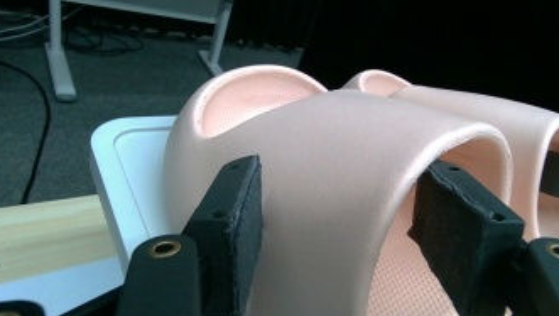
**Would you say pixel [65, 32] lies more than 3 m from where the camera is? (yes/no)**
No

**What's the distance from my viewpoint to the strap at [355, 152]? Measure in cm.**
Somewhere near 8.9 cm.

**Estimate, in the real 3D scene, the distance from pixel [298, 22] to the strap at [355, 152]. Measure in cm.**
It comes to 257.5 cm.

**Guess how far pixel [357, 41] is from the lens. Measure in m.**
About 1.523 m.

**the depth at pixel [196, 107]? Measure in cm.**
Around 16.9 cm.

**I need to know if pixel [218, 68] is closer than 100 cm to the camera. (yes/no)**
No

